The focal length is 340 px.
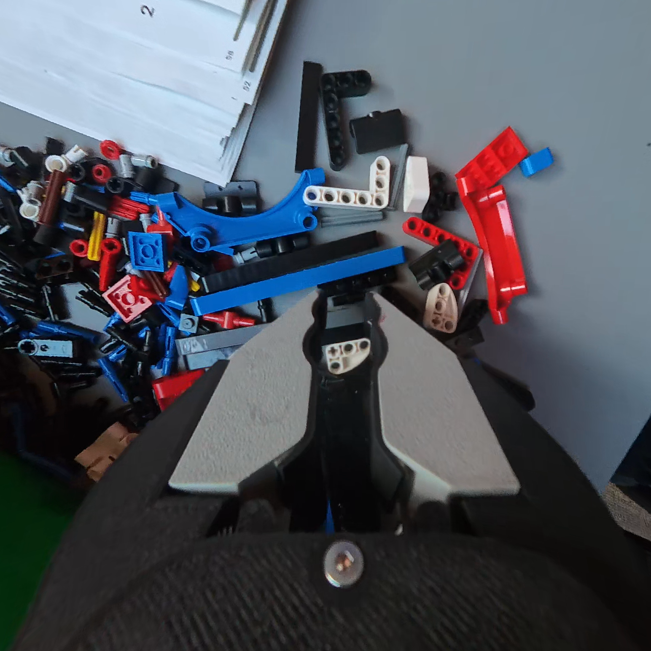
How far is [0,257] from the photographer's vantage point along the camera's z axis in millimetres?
159

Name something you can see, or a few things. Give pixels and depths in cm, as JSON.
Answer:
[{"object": "long blue beam", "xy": [297, 280], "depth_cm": 15.9}]

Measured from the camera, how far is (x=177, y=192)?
0.150m

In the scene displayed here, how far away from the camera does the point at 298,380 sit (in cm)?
8.8

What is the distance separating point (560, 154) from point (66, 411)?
10.80 inches

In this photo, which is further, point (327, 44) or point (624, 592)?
point (327, 44)

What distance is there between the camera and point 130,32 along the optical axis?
0.487 ft

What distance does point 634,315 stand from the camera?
178 millimetres

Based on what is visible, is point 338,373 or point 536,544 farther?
point 338,373

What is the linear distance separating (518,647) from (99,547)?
2.48 inches

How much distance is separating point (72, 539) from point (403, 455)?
0.193 feet

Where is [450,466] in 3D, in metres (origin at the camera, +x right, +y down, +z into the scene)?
(0.025, 0.028, 0.066)

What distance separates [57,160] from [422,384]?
175 mm

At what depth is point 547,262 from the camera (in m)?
0.173

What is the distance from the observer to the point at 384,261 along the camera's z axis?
0.531 feet

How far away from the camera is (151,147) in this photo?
15.8cm

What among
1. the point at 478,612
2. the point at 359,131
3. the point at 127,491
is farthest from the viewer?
the point at 359,131

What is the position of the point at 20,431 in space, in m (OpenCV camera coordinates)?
(-0.141, 0.050, 0.170)
